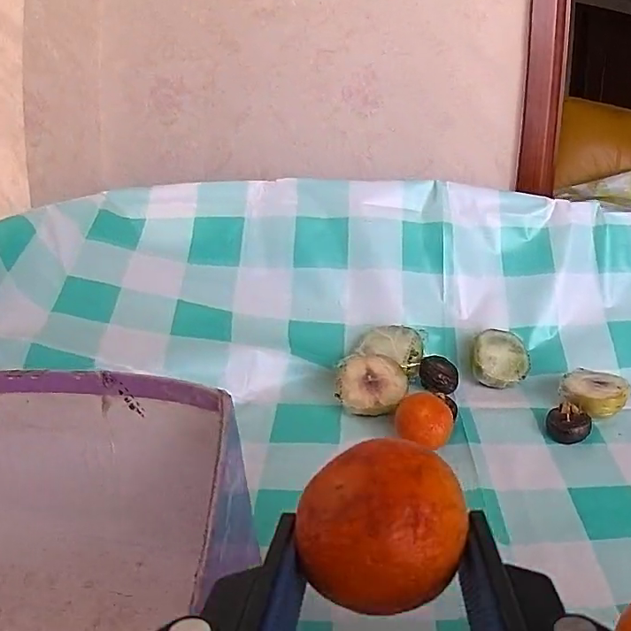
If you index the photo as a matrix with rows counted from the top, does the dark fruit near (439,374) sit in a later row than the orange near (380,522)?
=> No.
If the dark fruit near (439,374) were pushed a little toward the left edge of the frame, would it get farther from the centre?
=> No.
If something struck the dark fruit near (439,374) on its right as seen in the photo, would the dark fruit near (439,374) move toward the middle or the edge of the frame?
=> The middle.
